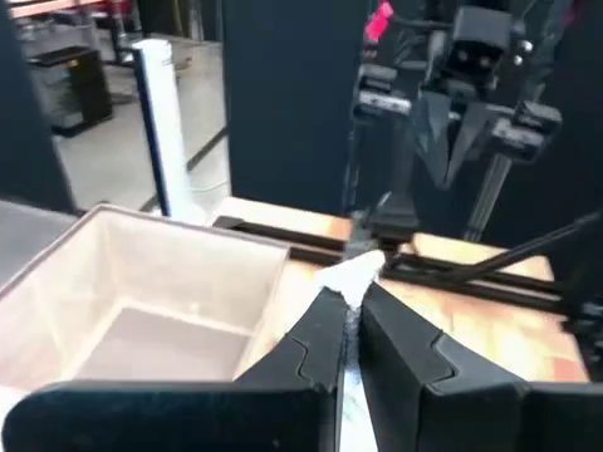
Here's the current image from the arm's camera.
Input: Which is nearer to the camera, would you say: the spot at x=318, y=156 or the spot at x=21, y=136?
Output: The spot at x=318, y=156
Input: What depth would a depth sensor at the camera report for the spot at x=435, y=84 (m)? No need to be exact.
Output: 0.4 m
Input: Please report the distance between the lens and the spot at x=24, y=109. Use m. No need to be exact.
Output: 2.0 m
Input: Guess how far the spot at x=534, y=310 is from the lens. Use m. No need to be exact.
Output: 0.8 m
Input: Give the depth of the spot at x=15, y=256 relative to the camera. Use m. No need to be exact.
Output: 2.1 m
